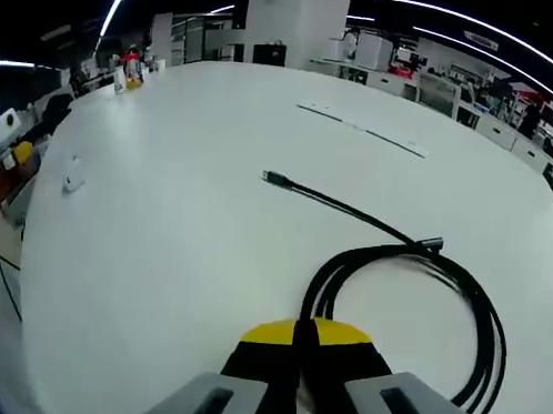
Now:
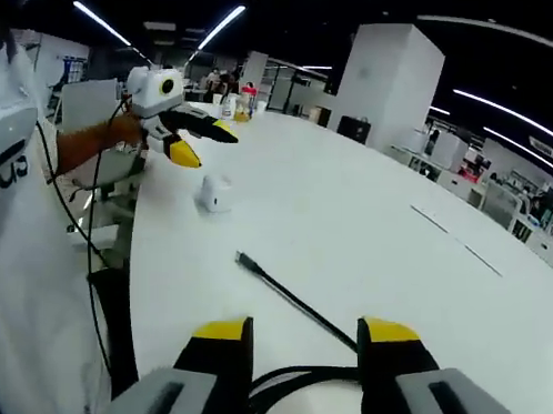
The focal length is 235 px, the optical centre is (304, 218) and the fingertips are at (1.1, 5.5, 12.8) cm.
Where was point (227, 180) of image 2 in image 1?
[75, 156]
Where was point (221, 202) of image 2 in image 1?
[75, 178]
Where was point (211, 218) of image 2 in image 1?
[73, 195]
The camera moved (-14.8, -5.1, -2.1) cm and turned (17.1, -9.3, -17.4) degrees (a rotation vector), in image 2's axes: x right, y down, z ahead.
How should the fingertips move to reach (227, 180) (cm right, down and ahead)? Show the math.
Same point in image 1: (75, 156)
Lens distortion: too large to triangulate
Depth by eye ≈ 30.3 cm
Right of the camera ≈ -10.5 cm
Down from the camera ≈ -5.2 cm
Offset = (right, down, depth) − fingertips = (-10.5, -5.2, 30.3) − (1.1, 5.5, 12.8) = (-11.6, -10.7, 17.5) cm
If I closed now, would that point be between the fingertips? no
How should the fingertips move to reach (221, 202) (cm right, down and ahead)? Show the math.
Same point in image 1: (75, 178)
Lens distortion: too large to triangulate
Depth by eye ≈ 28.8 cm
Right of the camera ≈ -10.7 cm
Down from the camera ≈ -2.1 cm
Offset = (right, down, depth) − fingertips = (-10.7, -2.1, 28.8) − (1.1, 5.5, 12.8) = (-11.8, -7.6, 16.0) cm
If I closed now, would that point be between the fingertips? no
